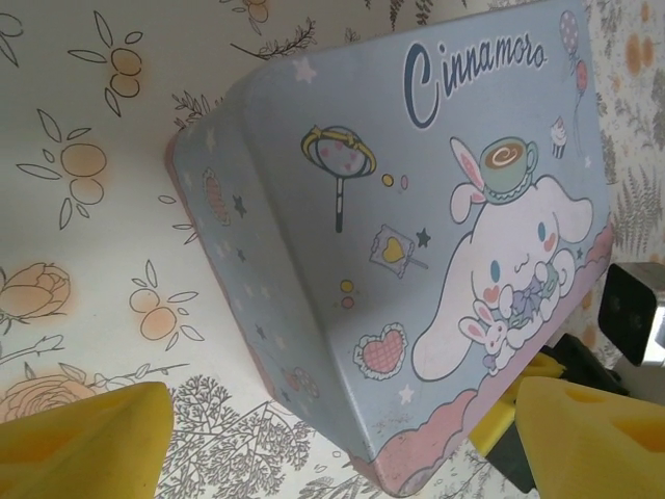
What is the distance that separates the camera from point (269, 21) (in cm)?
16.8

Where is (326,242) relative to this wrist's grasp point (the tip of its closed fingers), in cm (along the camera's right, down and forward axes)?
(-0.4, -3.6, 0.7)

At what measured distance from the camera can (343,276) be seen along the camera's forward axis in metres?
0.103

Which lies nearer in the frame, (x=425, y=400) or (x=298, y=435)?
(x=425, y=400)

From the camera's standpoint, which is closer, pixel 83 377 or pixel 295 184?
pixel 295 184

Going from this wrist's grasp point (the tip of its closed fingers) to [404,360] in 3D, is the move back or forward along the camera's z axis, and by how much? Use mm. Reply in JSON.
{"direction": "forward", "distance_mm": 23}

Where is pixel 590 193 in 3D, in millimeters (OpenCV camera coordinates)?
(117, -26, 185)

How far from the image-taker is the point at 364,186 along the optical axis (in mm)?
107

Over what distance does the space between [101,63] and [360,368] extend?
5.07 inches

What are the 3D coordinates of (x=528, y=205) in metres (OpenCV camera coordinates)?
(0.073, -0.017, 0.153)

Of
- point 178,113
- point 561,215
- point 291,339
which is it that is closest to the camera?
point 291,339

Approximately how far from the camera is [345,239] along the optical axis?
10.3cm

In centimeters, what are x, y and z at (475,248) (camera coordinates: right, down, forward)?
(4.6, 0.0, 13.5)

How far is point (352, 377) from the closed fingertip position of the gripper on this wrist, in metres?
0.012

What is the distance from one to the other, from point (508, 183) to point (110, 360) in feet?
0.502

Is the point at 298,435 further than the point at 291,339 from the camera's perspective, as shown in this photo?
Yes

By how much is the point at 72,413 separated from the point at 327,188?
0.232 ft

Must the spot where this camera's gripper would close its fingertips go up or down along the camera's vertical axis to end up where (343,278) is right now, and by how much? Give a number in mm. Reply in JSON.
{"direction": "up", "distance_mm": 27}

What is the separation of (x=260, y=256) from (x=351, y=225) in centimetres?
2.7

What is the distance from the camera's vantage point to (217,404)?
163mm

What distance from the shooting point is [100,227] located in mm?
135

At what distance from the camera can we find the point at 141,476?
0.081 meters

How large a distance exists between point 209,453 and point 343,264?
111mm

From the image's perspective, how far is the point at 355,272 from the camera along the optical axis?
10.6cm

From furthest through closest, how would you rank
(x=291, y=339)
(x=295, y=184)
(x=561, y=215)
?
(x=561, y=215) > (x=291, y=339) > (x=295, y=184)

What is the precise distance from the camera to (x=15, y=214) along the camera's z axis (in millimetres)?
122

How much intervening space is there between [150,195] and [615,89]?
0.429 meters
